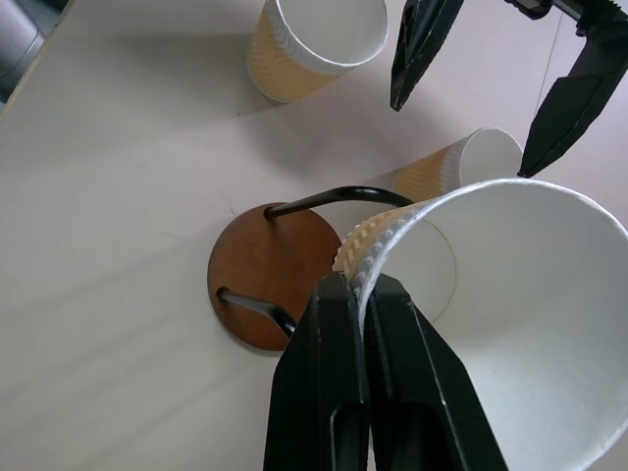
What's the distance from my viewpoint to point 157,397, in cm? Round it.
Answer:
24
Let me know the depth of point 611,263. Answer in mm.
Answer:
90
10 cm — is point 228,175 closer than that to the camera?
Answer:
no
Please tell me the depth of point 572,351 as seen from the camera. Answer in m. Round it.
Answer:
0.10
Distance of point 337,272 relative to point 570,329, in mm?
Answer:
71
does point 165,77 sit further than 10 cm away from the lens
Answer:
yes
